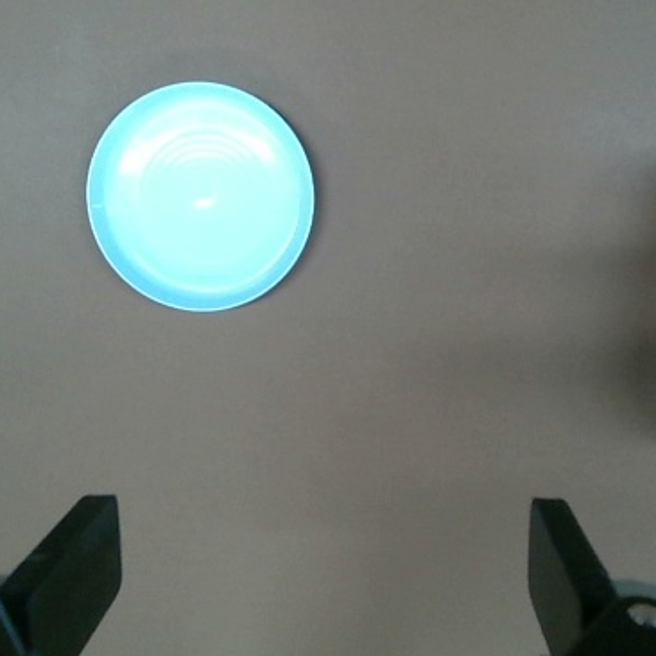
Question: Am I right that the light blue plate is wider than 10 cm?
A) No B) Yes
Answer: B

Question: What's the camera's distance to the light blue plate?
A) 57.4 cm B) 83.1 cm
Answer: A

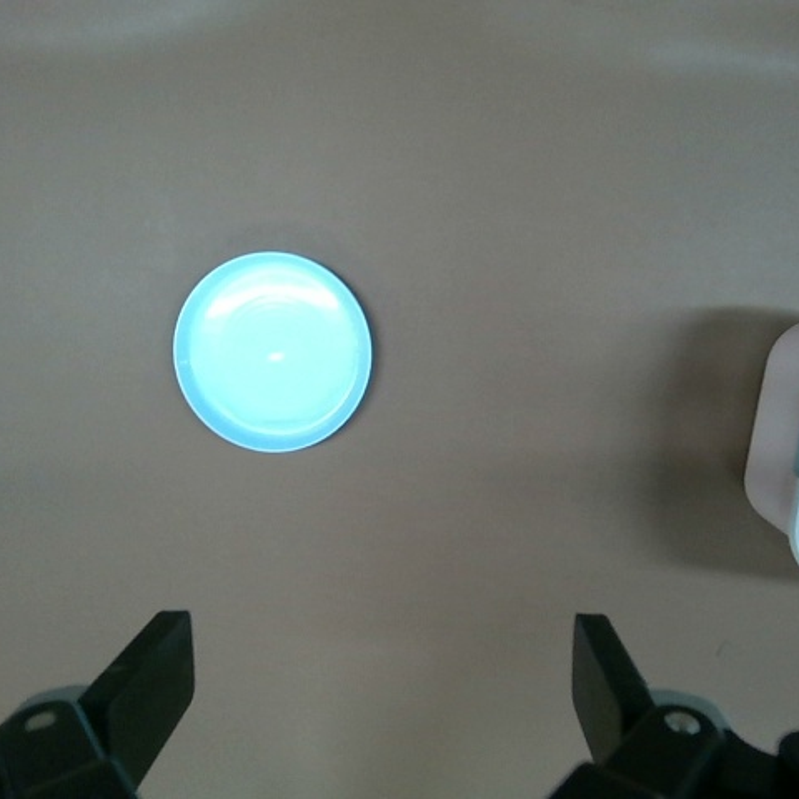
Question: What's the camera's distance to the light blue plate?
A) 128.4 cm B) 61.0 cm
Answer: B

